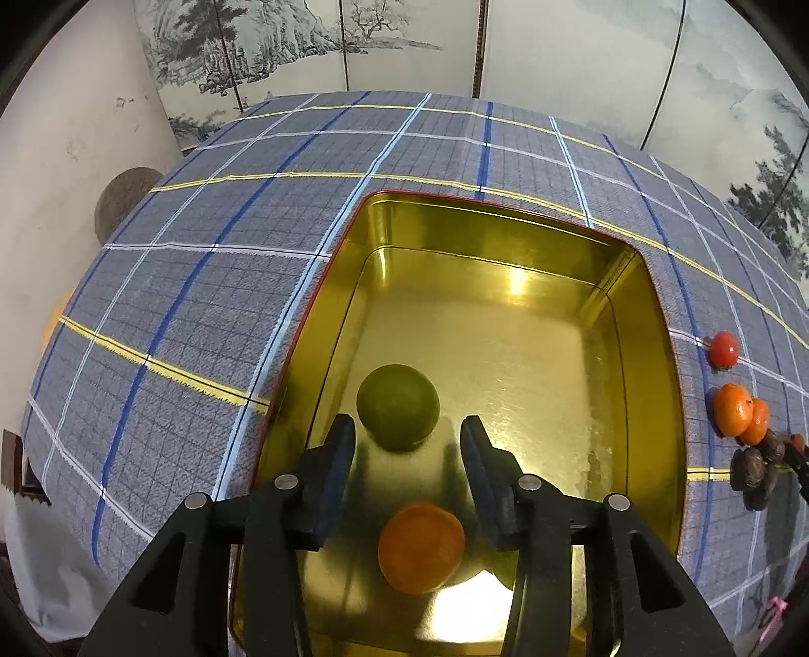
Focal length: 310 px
> Hey, how wide's the green fruit located at (397, 400), in centimetres? Round it.
4 centimeters
